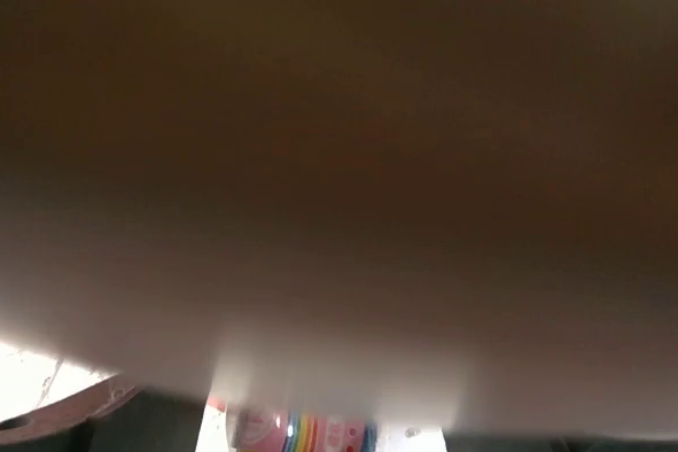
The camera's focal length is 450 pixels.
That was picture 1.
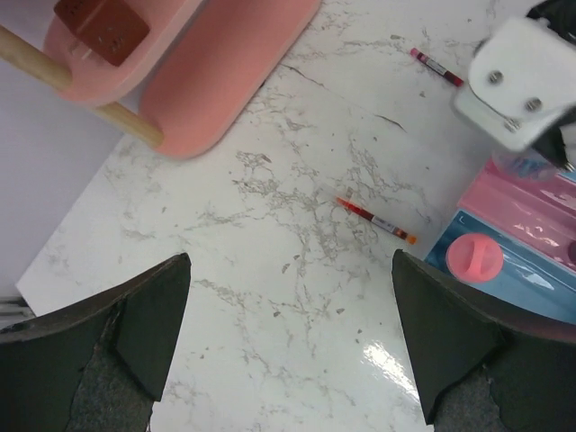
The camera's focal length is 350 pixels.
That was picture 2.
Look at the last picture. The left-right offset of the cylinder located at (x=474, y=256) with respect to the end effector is 14.8 cm right.
